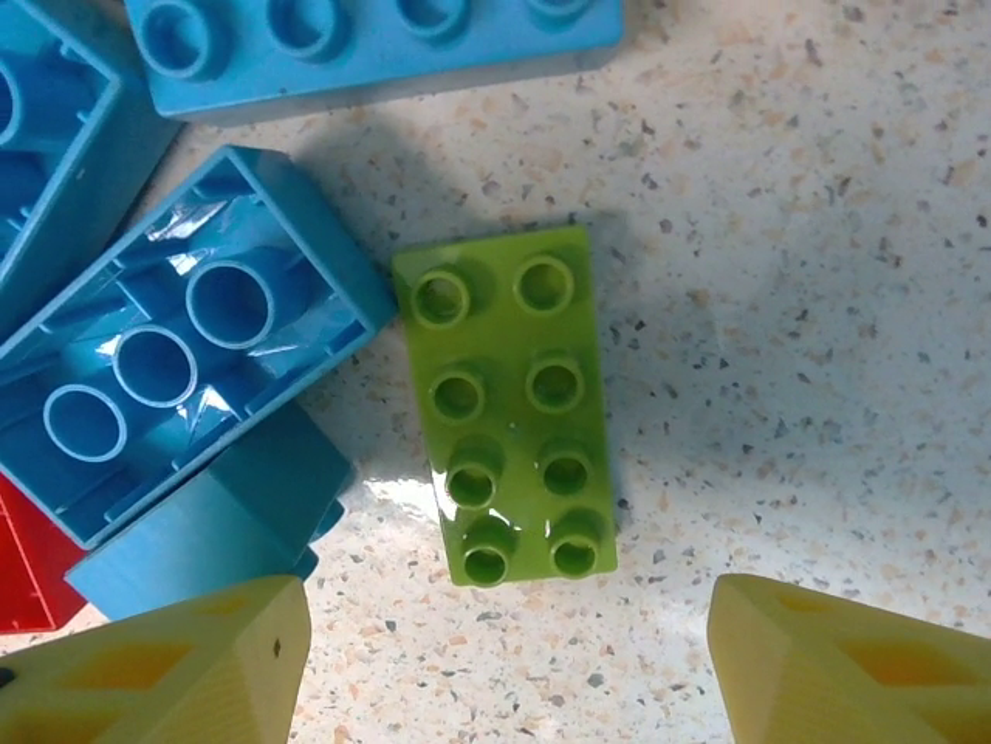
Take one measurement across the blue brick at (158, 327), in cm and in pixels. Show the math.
Real size ≈ 3.1 cm
Opposite edges: (103, 255), (239, 434)
Size in the image = √((239 - 103)² + (434 - 255)²) = 225 px
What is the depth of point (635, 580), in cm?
12.5
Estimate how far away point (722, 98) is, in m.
0.096
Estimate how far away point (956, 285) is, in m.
0.104
